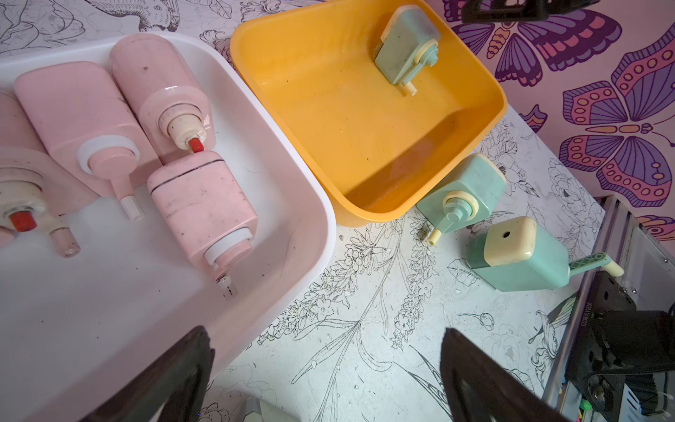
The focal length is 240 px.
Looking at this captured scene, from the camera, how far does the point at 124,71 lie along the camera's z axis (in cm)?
17.0

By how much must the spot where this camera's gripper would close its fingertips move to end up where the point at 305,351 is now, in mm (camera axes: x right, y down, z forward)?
(-19, 77, 126)

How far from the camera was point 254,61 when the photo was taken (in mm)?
272

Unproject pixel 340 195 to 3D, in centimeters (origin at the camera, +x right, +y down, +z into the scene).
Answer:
(1.2, -0.9, 20.8)

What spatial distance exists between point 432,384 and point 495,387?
0.755ft

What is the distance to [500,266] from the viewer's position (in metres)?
0.274

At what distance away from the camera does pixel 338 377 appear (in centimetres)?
22.2

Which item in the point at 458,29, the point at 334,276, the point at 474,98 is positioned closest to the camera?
the point at 334,276

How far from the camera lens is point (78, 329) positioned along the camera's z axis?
17.8 cm

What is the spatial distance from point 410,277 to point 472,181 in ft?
0.404

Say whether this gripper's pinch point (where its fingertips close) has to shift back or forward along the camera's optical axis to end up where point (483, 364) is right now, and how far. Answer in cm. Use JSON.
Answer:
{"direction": "back", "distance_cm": 2.3}

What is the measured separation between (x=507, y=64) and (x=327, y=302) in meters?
0.583

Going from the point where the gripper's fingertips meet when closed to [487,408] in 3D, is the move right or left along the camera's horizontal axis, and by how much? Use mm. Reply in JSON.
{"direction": "right", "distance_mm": 49}

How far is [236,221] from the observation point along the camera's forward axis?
166mm

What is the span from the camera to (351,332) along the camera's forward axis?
0.787 feet

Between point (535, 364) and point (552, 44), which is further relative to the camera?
point (552, 44)

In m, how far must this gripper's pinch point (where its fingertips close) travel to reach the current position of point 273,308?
0.075

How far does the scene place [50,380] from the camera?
16.5 cm

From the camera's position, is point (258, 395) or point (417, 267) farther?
point (417, 267)

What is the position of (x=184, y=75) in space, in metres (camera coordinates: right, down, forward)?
(-0.113, -0.097, 0.188)

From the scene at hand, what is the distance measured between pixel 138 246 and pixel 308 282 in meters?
0.157

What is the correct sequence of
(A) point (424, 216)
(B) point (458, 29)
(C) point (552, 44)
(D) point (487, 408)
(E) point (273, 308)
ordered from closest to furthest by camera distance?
(D) point (487, 408), (E) point (273, 308), (A) point (424, 216), (C) point (552, 44), (B) point (458, 29)

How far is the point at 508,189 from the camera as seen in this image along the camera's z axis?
39.5 cm

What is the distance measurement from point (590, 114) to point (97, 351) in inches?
30.03

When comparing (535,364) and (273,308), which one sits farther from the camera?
(535,364)

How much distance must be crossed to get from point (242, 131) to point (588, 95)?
60.8 cm

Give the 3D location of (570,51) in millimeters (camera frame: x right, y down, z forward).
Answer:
(434, -258, 419)
